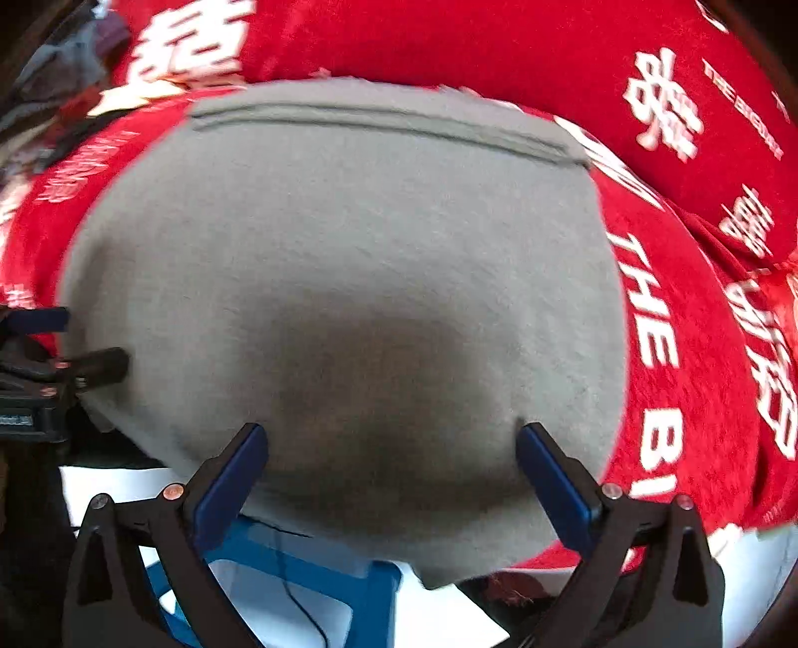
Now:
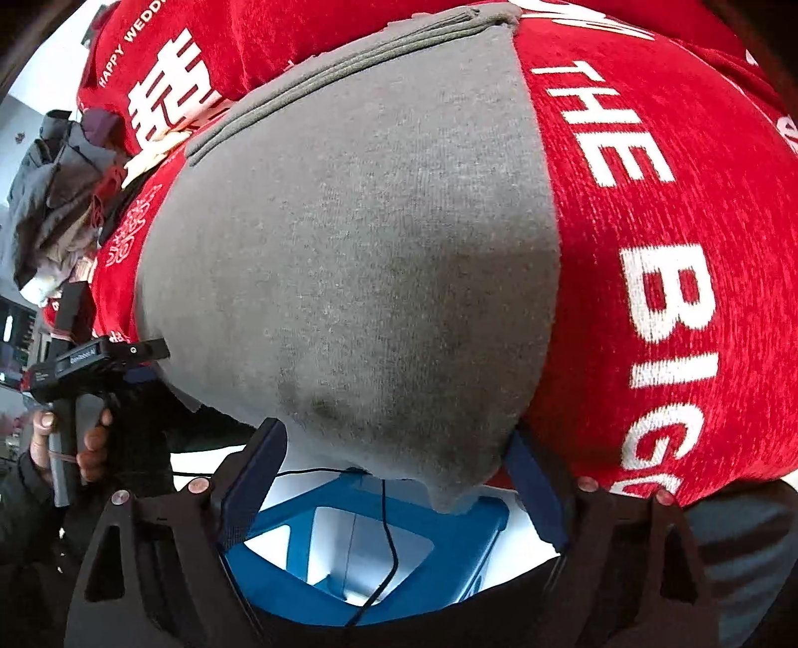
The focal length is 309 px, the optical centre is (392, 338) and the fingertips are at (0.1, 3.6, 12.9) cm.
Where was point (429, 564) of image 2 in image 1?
[356, 629]
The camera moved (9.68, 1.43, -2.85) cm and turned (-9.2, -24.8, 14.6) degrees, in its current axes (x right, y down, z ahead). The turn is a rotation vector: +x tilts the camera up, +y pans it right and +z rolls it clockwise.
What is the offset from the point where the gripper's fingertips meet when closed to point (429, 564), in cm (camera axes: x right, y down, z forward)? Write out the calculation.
In image 1: (356, 629)
Lens distortion: noticeable, but triangulation still works here
With the camera's turn undone = (356, 629) rotated by (9.2, 24.8, -14.6) degrees = (556, 551)
Shift in x = 556 - 429 = 127 px
Pixels from centre = 556 - 392 = 164 px
Depth = (focal length × move right - pixels from centre × move ahead) / shift = (309 × 9.68 - 164 × (-2.85)) / 127 = (2991.12 - (-467.4)) / 127 = 3458.52 / 127 = 27.2 cm
Right of the camera ≈ 4.1 cm
Down from the camera ≈ 24.8 cm
Offset = (right, down, depth) - fingertips = (4.1, 24.8, 27.2) - (0.1, 3.6, 12.9) = (4.0, 21.2, 14.3) cm
If I closed now, would that point be between the fingertips? no
